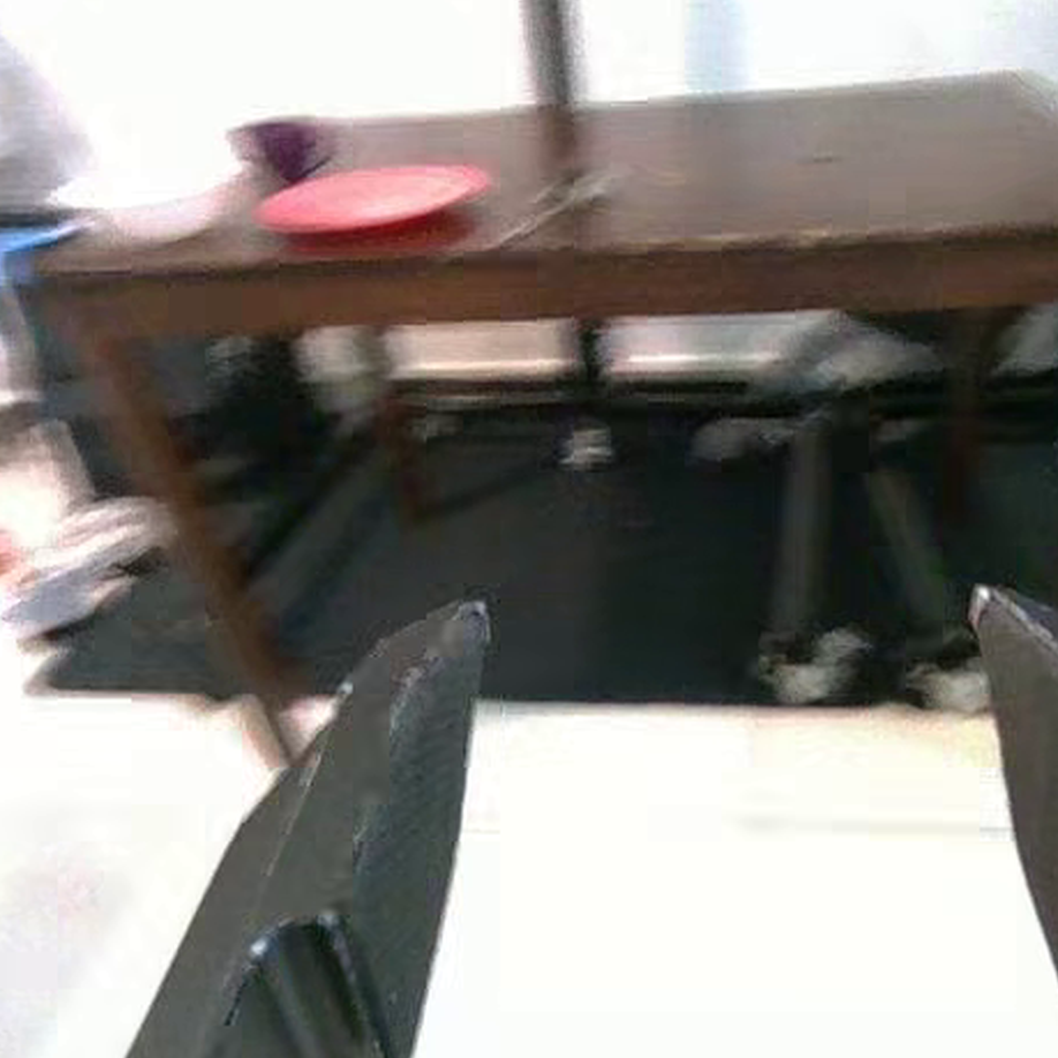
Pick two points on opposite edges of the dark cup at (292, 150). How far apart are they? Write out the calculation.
Physical span ≈ 9.4 cm
Edge pixels: (236, 150), (333, 150)
Apparent span = 333 - 236 = 97 px
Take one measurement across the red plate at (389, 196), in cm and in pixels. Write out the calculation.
Physical span ≈ 21.3 cm
Edge pixels: (256, 213), (487, 184)
Apparent span = √((487 - 256)² + (213 - 184)²) = 233 px
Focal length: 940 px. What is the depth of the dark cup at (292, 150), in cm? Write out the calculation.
Depth = focal length × physical span / apparent span = 940 × 9.4 / 97 = 91.1 cm
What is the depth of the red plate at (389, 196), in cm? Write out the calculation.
Depth = focal length × physical span / apparent span = 940 × 21.3 / 233 = 85.9 cm
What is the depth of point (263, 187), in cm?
91.8
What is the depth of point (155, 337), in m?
0.853
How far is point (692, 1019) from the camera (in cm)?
84.0
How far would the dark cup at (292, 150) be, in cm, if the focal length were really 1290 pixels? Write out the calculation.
Depth = focal length × physical span / apparent span = 1290 × 9.4 / 97 = 125.0 cm
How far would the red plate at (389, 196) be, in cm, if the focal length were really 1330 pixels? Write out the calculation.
Depth = focal length × physical span / apparent span = 1330 × 21.3 / 233 = 121.6 cm
